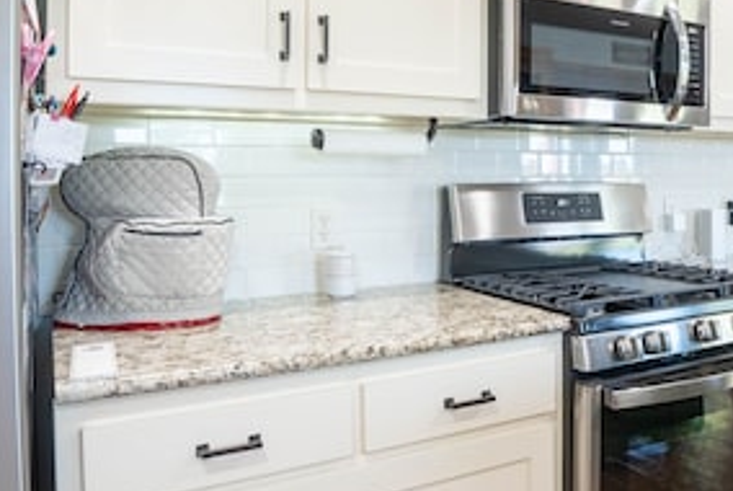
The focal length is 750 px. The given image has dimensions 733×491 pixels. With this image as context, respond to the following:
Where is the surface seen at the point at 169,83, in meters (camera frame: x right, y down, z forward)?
(-0.41, -0.35, 1.68)

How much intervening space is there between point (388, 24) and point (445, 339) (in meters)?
0.80

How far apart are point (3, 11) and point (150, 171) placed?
677 mm

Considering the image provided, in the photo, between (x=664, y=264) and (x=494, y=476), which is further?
(x=664, y=264)

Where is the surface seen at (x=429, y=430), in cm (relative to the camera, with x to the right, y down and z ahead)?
(14, 37, 156)

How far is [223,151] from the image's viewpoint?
1.98m

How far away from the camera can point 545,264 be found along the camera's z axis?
2273 mm

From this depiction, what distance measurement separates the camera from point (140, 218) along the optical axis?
1683 millimetres

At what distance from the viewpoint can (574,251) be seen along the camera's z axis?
232 centimetres

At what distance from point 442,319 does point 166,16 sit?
2.89 ft

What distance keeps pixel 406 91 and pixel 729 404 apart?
1149mm

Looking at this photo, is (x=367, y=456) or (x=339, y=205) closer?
(x=367, y=456)

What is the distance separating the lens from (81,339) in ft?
5.17

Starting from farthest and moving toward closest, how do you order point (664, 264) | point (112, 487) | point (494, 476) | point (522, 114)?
1. point (664, 264)
2. point (522, 114)
3. point (494, 476)
4. point (112, 487)

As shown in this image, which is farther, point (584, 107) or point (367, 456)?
point (584, 107)

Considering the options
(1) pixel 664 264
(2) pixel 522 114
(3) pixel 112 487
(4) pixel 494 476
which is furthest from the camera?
(1) pixel 664 264

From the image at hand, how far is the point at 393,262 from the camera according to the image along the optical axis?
2.19 m

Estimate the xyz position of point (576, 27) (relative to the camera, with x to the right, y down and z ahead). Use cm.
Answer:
(59, -61, 200)

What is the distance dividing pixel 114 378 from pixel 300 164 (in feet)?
2.94

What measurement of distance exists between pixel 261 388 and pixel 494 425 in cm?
52

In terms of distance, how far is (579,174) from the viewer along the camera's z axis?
2452 millimetres

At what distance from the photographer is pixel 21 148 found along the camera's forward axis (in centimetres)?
113

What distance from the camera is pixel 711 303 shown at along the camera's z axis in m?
1.80
